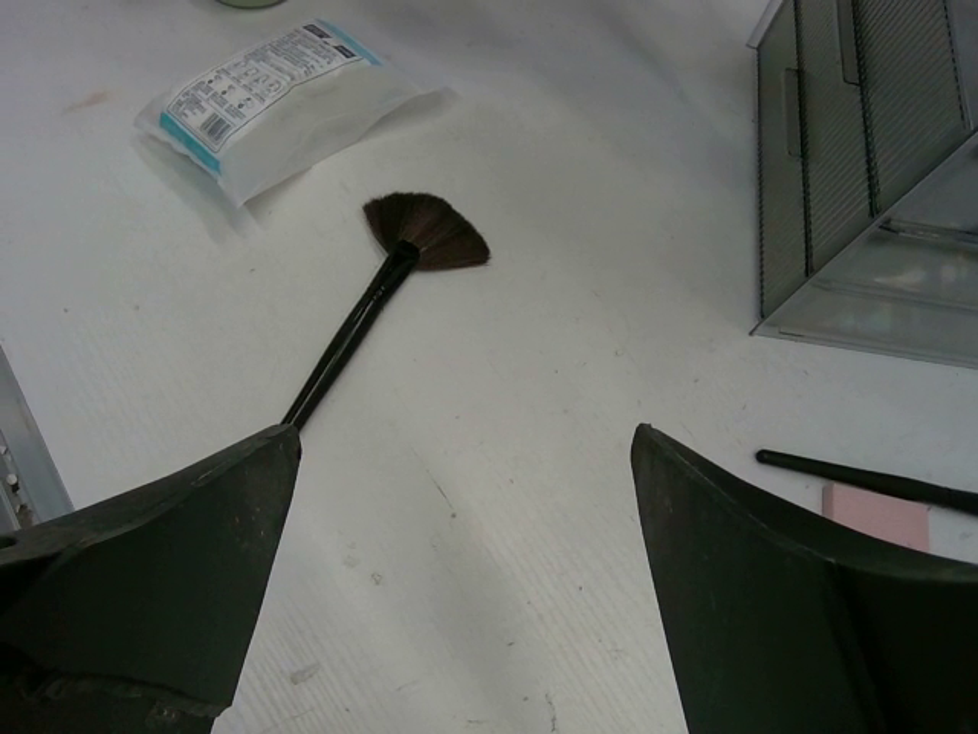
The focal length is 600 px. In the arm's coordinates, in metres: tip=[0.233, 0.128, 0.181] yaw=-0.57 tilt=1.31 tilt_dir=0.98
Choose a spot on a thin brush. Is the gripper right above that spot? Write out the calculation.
Thin brush: at (422, 233)
Going straight down, the gripper lands at: (444, 545)
Error right in the picture ≈ -0.021 m
Error up in the picture ≈ 0.178 m
Picture right, in the arm's axes = (cos(yaw), sin(yaw)) = (cos(-0.57), sin(-0.57)) = (0.842, -0.540)
Picture up, in the arm's axes = (-sin(yaw), cos(yaw)) = (0.540, 0.842)
Move = error right × picture right + error up × picture up = -0.021 × (0.842, -0.540) + 0.178 × (0.540, 0.842) = (0.078, 0.161) m
Target = tip + move = (0.233, 0.128) + (0.078, 0.161) = (0.311, 0.289) m
Length of the move = √(0.078² + 0.161²) = 0.179 m
Lined up (within 0.02 m)? 0.179 ≥ 0.02, so no
